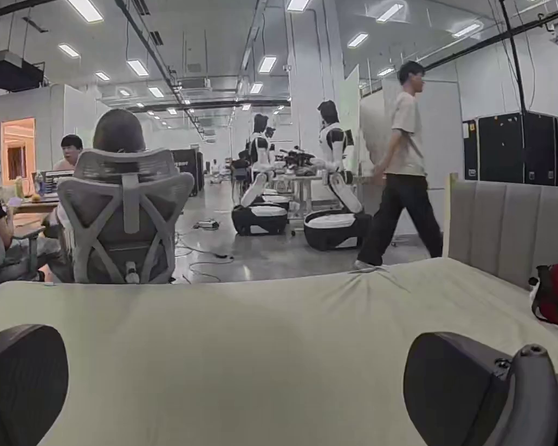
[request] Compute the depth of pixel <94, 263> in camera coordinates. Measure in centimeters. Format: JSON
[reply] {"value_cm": 112.0}
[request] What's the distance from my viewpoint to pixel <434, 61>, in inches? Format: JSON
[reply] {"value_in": 288.9}
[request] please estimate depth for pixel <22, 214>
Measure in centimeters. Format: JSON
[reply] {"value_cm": 156.1}
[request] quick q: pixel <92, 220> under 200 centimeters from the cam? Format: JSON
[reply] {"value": true}
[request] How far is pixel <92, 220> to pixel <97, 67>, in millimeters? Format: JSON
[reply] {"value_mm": 8260}
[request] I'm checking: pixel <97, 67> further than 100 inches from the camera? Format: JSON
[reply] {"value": true}
